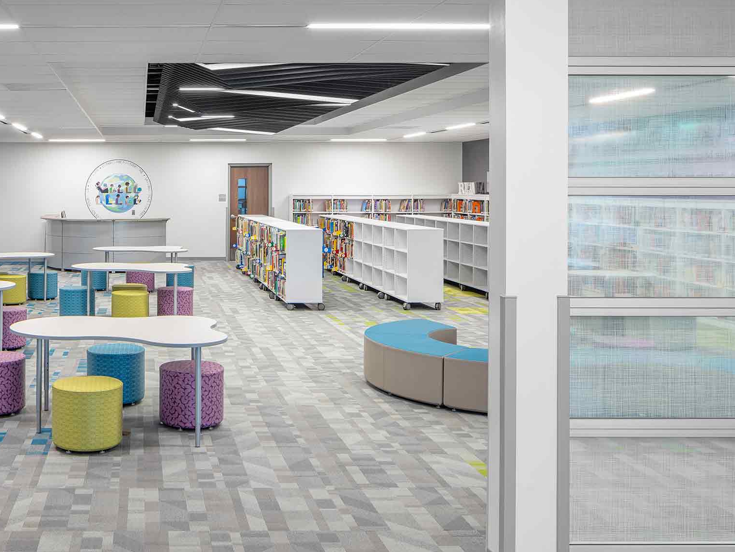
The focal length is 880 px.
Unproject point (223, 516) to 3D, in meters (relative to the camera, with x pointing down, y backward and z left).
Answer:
(1.28, -4.74, 0.77)

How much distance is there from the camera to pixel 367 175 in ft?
75.6

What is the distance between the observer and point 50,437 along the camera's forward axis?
20.9ft

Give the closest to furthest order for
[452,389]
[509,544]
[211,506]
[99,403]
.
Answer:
[509,544] < [211,506] < [99,403] < [452,389]

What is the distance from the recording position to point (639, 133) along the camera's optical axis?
393cm

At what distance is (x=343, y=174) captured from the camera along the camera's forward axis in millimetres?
23018

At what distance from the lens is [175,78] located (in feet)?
35.8

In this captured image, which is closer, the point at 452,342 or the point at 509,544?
the point at 509,544

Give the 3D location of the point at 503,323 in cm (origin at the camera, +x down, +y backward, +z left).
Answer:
(21, -382, -59)

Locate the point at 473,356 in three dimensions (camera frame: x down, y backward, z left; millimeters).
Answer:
(665, -7254, -878)

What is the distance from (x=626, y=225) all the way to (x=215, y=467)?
3.11m

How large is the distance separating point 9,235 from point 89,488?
60.7 feet

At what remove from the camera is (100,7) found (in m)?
5.31

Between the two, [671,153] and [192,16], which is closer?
[671,153]

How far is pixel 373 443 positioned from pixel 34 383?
141 inches

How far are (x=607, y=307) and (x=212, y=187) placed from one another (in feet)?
64.1

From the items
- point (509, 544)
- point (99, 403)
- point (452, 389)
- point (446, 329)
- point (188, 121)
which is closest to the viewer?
point (509, 544)

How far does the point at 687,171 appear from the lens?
13.0ft

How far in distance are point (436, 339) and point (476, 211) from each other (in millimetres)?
11114

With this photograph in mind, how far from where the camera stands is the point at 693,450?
3958 mm

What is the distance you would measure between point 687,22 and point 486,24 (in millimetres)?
2247

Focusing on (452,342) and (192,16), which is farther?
(452,342)

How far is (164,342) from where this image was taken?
237 inches
